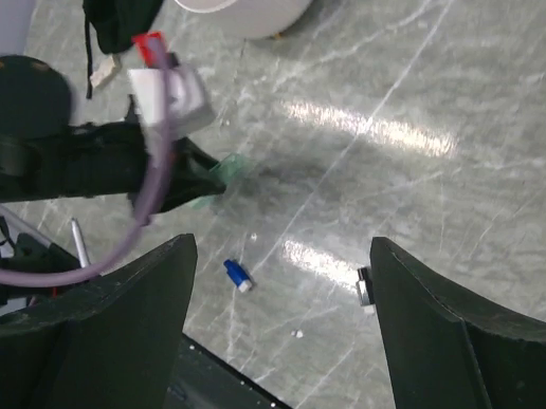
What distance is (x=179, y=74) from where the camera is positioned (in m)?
0.284

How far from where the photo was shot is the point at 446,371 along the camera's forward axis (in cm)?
7.3

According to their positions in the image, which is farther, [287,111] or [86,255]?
[86,255]

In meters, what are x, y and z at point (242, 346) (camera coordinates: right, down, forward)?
(-0.032, 0.153, 0.457)

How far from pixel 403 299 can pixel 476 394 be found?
4.1 cm

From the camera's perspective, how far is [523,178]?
1.023 ft

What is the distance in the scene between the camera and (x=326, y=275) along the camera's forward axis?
404 mm

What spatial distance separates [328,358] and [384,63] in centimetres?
28.4

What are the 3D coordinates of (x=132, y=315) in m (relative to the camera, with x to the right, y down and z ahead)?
(-0.031, 0.025, 0.096)

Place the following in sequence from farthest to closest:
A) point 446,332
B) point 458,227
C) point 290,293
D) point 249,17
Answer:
point 290,293
point 249,17
point 458,227
point 446,332

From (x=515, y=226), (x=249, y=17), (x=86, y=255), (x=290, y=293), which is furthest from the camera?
(x=86, y=255)

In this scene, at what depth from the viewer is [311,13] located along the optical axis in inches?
16.69

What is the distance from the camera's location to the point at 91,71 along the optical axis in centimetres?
63.4

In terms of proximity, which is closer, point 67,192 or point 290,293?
point 67,192

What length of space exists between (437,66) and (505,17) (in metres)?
0.063

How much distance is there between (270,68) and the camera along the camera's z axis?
451mm

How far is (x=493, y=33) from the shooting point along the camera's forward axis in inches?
12.84

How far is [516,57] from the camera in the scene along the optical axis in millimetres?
316

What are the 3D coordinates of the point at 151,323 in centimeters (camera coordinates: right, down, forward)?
(-3.0, 3.0, 10.7)

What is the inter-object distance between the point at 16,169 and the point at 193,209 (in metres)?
0.249

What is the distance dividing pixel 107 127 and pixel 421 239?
0.910ft

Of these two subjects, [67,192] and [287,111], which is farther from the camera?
[287,111]

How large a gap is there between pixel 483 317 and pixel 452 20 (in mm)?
345
